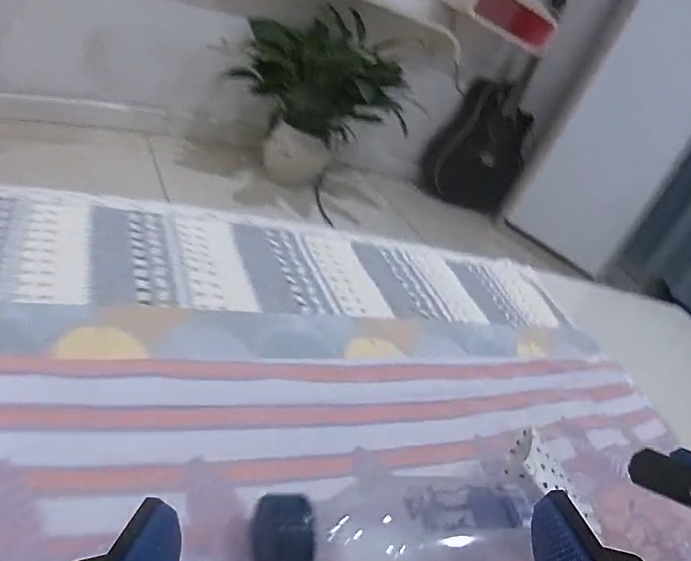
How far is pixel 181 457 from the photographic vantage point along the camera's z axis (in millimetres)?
255

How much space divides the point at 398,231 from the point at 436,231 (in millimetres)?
197

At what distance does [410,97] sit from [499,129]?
14.77 inches

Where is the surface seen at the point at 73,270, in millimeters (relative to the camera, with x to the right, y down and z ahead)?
(-183, -11, 342)

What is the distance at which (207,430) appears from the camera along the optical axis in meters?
0.277

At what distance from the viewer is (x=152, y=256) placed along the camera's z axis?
1.276ft

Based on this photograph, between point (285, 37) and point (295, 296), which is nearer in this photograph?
point (295, 296)

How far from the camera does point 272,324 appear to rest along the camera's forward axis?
1.246 ft

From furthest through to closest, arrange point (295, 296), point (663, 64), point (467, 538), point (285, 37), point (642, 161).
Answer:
point (642, 161) → point (663, 64) → point (285, 37) → point (295, 296) → point (467, 538)

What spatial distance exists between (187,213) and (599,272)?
1933 millimetres

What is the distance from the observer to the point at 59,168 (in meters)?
1.212

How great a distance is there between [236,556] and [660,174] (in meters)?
2.059

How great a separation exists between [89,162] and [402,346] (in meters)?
1.154

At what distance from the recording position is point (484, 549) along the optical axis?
240mm

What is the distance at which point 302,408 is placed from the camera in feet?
1.054

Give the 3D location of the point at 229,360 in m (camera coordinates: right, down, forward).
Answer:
(-0.070, 0.047, 0.329)

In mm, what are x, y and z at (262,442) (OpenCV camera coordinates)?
(-45, 86, 287)

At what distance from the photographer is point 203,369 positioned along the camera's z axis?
31.3 cm

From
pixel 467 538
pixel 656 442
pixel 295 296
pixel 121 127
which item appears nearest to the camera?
pixel 467 538

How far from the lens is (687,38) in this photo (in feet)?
5.193

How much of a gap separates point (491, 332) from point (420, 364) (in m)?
0.127

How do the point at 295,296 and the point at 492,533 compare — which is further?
the point at 295,296

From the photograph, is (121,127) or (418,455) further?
(121,127)
